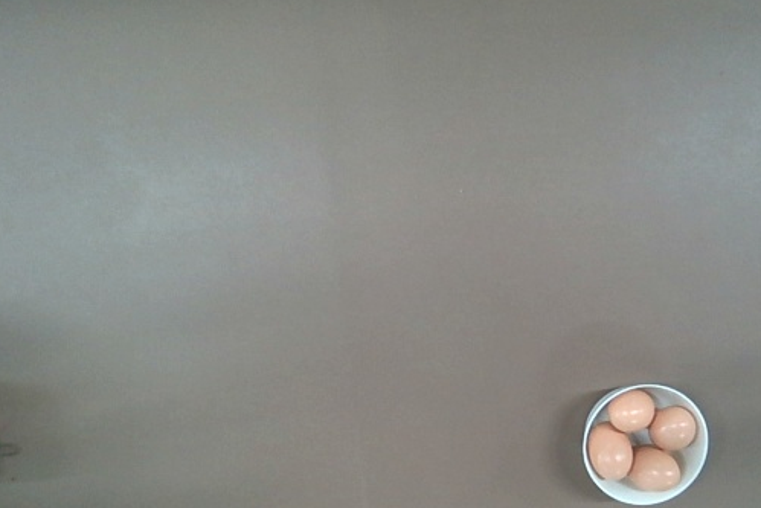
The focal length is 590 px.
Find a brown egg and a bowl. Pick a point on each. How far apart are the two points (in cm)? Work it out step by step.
Brown egg: pixel (610, 450), depth ≈ 55.1 cm
Bowl: pixel (691, 458), depth ≈ 55.9 cm
Offset across the image ≈ 8.0 cm
Depth offset = 55.9 - 55.1 = 0.8 cm
Total distance = sqrt(offset across the image^2 + depth offset^2) = sqrt(8.0^2 + 0.8^2) = 8.0 cm
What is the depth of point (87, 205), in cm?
56.6
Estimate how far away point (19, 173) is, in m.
0.562
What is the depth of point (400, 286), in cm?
57.6
